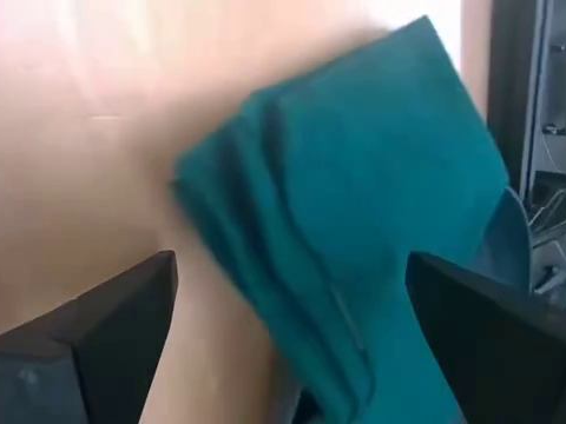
Q: Is the folded teal cloth located at (x=346, y=224) at less than 0.32 metres from the camera? Write 1 for yes and 0 for no.
A: 1
Q: Report the depth value at the point at (x=465, y=306). Reply in plain English.
A: From the viewpoint of this photo, the point at (x=465, y=306) is 0.086 metres away.
Q: depth from camera for the point at (x=21, y=147)
Reply in plain English.
A: From the viewpoint of this photo, the point at (x=21, y=147) is 0.082 metres away.
Q: What's the distance to the point at (x=410, y=51) from the camera position? Reply in plain English.
A: Measured from the camera, the point at (x=410, y=51) is 0.147 metres away.
